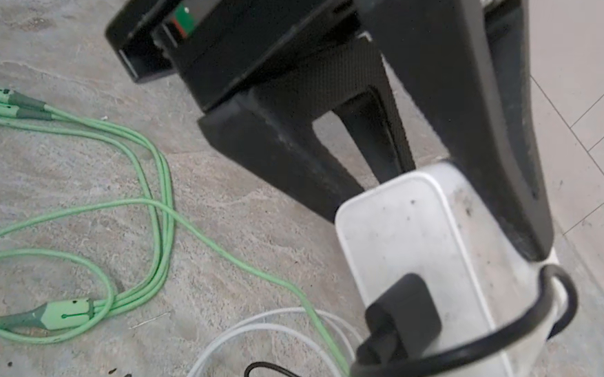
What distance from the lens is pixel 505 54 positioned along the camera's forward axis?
118mm

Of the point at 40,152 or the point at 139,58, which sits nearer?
the point at 139,58

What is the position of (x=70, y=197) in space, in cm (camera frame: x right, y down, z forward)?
(-14.5, 0.7, 34.3)

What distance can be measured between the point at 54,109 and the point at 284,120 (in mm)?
302

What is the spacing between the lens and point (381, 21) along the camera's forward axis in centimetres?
8.7

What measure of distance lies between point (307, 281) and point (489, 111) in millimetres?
284

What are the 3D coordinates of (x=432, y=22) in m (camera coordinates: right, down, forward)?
(0.024, -0.028, 0.083)

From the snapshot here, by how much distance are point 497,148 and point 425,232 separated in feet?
0.077

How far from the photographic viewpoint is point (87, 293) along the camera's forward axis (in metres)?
0.308

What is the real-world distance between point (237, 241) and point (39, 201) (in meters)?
0.122

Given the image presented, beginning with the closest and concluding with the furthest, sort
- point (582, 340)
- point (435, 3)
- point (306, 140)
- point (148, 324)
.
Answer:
point (435, 3)
point (306, 140)
point (148, 324)
point (582, 340)

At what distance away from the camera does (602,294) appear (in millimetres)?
481

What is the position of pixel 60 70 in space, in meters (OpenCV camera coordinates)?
(-0.173, -0.081, 0.402)

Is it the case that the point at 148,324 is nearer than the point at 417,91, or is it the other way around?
the point at 417,91

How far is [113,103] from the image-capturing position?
15.77 inches

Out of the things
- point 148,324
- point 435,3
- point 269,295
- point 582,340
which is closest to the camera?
point 435,3

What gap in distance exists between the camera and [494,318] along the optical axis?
0.092 m

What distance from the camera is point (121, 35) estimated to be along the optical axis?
0.127 meters

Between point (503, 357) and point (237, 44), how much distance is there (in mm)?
87

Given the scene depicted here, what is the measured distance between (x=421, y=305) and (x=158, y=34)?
8.6cm

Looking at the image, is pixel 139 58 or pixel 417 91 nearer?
pixel 417 91

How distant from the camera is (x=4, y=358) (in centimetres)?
27.5

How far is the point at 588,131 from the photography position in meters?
0.526
